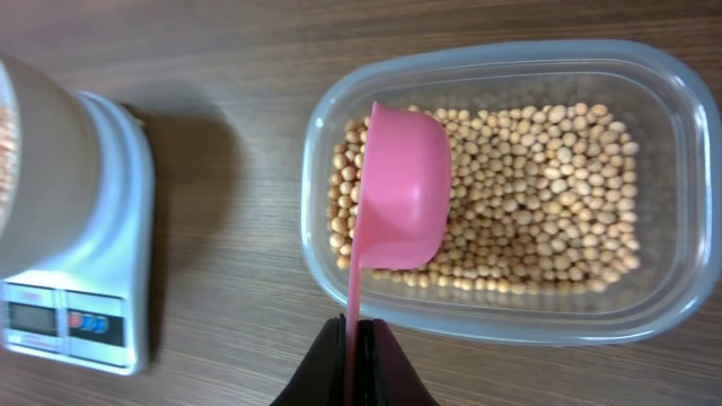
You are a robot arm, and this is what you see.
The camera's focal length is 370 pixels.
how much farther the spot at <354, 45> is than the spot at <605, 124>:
8.2 centimeters
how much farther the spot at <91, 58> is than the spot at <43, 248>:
9.9 centimeters
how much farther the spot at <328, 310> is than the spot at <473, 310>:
8.6 centimeters
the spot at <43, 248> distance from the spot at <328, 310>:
18.5 centimeters
